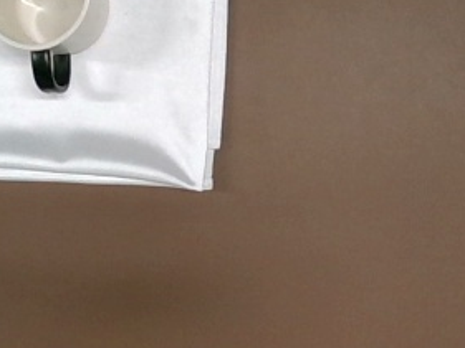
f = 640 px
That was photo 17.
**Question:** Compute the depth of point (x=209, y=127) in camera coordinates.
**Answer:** ~58.7 centimetres.

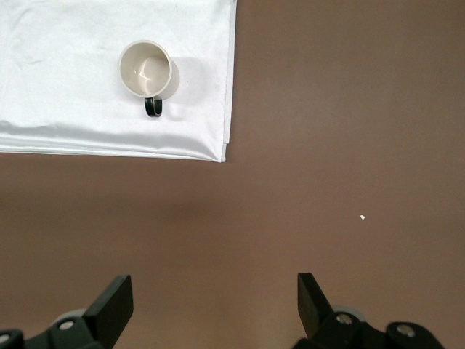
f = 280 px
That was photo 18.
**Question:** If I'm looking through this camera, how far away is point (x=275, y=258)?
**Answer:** ~61.2 centimetres.

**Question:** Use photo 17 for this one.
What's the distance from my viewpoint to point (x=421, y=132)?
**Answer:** ~58.5 centimetres.

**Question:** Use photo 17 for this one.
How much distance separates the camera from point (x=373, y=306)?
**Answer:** ~59.8 centimetres.

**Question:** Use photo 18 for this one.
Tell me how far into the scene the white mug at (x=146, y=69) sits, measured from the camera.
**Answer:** ~56.3 centimetres.

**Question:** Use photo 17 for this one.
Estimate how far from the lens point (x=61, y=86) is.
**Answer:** ~57.4 centimetres.

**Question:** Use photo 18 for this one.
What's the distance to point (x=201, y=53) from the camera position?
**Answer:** ~55.3 centimetres.

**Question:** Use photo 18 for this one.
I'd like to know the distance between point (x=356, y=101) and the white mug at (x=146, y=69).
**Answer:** ~42.7 centimetres.

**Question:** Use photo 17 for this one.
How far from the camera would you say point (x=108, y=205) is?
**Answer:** ~60.1 centimetres.

